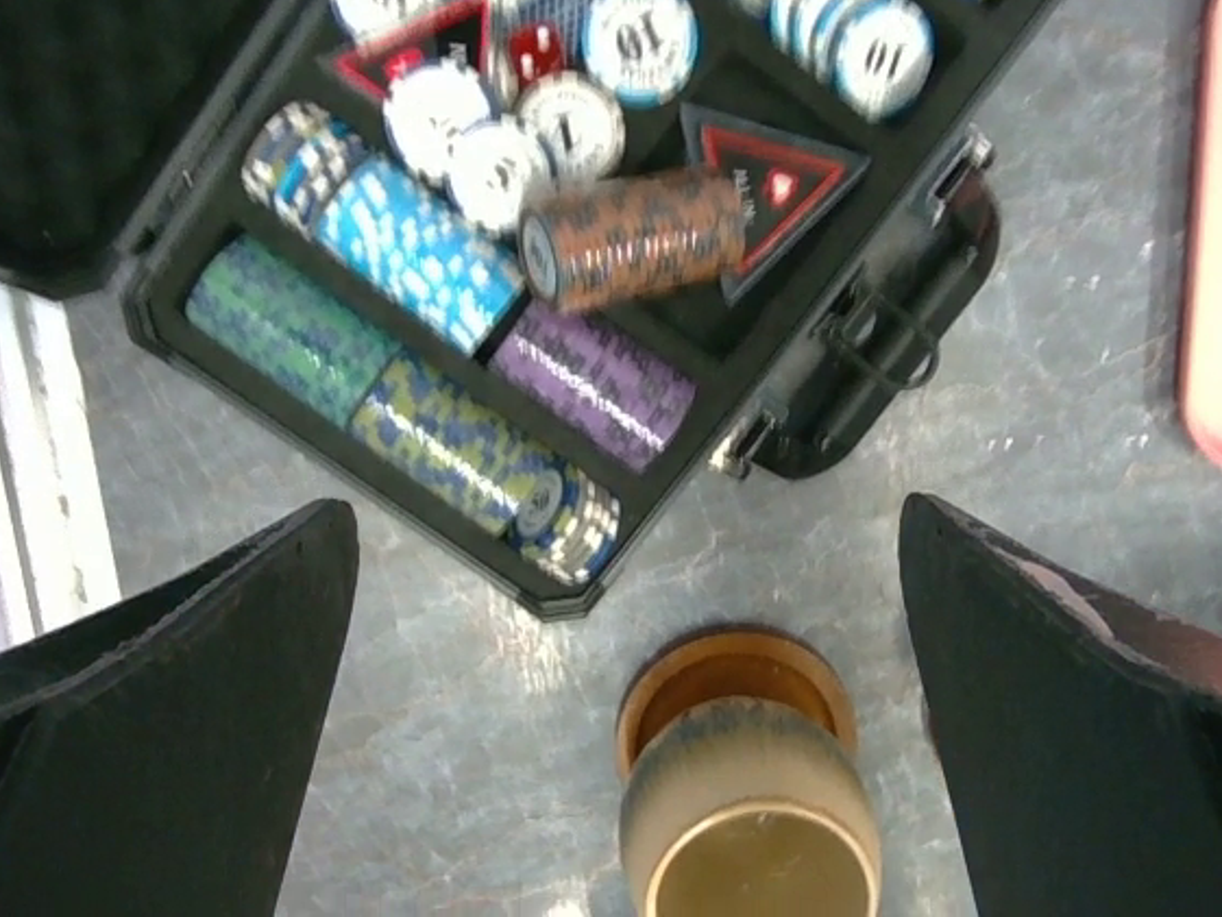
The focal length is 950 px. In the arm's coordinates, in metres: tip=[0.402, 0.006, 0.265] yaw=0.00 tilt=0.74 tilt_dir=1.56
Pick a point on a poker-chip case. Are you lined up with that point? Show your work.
Poker-chip case: at (7, 51)
Spot straight below the gripper: (621, 376)
Gap right in the image ≈ -0.193 m
Gap up in the image ≈ 0.107 m
Image right, in the arm's axes = (cos(yaw), sin(yaw)) = (cos(0.00), sin(0.00)) = (1.000, 0.000)
Image up, in the arm's axes = (-sin(yaw), cos(yaw)) = (0.000, 1.000)
Move = gap right * image right + gap up * image up = -0.193 * (1.000, 0.000) + 0.107 * (0.000, 1.000) = (-0.193, 0.107) m
New position = tip + move = (0.402, 0.006) + (-0.193, 0.107) = (0.209, 0.113) m
Distance to move = sqrt((-0.193)^2 + 0.107^2) = 0.221 m
Lined up (within 0.02 m)? 0.221 >= 0.02, so no
